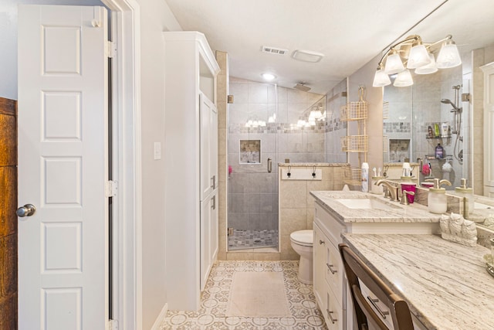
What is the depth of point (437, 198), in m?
1.41
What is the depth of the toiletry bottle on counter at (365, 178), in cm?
230.7
